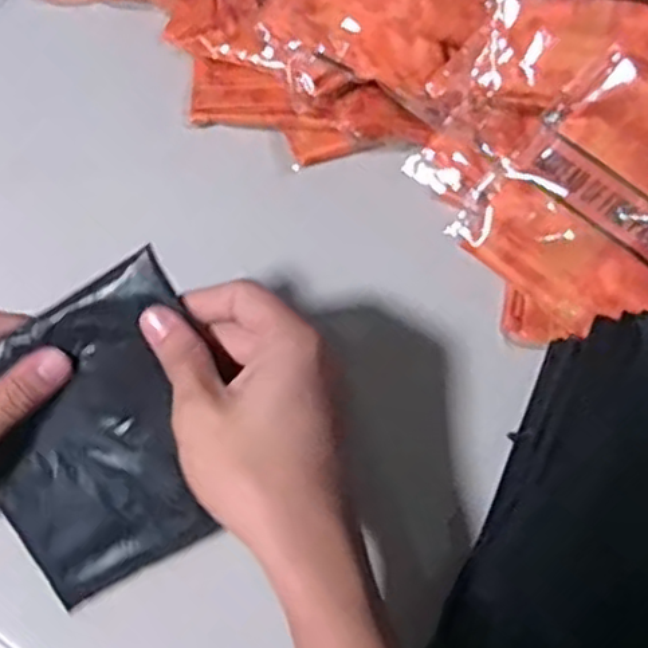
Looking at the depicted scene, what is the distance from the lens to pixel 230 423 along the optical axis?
1.041 feet

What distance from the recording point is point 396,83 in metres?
0.490

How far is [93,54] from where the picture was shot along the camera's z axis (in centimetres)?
55.5

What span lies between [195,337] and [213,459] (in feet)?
0.199

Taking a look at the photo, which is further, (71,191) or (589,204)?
(71,191)

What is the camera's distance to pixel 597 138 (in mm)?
461

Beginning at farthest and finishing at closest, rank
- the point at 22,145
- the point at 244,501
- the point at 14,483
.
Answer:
1. the point at 22,145
2. the point at 14,483
3. the point at 244,501

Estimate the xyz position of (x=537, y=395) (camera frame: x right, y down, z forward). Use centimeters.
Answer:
(11.3, 4.0, 46.8)

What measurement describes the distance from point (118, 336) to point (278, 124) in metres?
0.212

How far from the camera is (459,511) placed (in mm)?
436

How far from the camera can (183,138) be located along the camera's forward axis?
573mm

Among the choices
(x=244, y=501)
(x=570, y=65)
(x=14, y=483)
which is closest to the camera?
(x=244, y=501)

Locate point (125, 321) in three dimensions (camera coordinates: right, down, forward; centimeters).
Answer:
(-9.4, -0.1, 36.8)

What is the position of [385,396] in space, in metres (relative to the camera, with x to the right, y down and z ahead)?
(0.033, 0.042, 0.469)

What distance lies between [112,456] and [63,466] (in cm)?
2.4

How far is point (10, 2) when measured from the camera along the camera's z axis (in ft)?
1.818

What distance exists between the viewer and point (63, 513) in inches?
14.74

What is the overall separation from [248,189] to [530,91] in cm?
20.3

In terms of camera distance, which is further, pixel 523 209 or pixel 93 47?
pixel 93 47

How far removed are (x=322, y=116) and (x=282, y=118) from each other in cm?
2.5

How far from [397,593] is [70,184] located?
1.152 feet

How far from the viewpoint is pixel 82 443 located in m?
0.373

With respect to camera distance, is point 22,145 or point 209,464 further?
point 22,145
